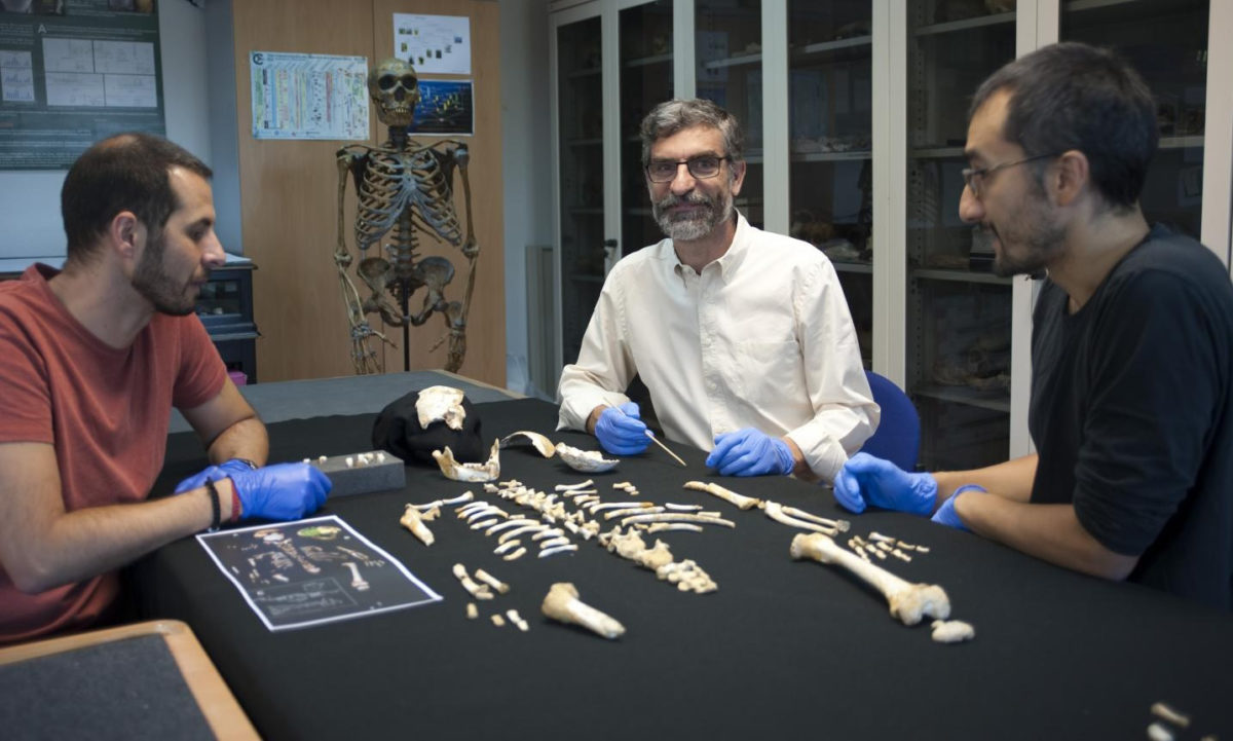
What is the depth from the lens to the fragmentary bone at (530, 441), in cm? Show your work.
Opposite edges: (500, 439), (556, 451)
Actual size across the view ≈ 11.9 cm
Apparent size = sqrt((556 - 500)^2 + (451 - 439)^2) = 57 px
Focal length ≈ 1080 px
Distance = focal length * actual size / apparent size = 1080 * 11.9 / 57 = 225.5 cm
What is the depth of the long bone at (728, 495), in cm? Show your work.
Opposite edges: (688, 482), (759, 507)
Actual size across the view ≈ 13.2 cm
Apparent size = sqrt((759 - 688)^2 + (507 - 482)^2) = 75 px
Distance = focal length * actual size / apparent size = 1080 * 13.2 / 75 = 190.1 cm
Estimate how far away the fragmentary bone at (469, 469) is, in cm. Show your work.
Opposite edges: (432, 456), (499, 447)
Actual size across the view ≈ 13.0 cm
Apparent size = sqrt((499 - 432)^2 + (456 - 447)^2) = 68 px
Distance = focal length * actual size / apparent size = 1080 * 13.0 / 68 = 206.5 cm
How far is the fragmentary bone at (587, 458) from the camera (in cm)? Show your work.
Opposite edges: (555, 450), (618, 464)
Actual size across the view ≈ 12.3 cm
Apparent size = sqrt((618 - 555)^2 + (464 - 450)^2) = 65 px
Distance = focal length * actual size / apparent size = 1080 * 12.3 / 65 = 204.4 cm
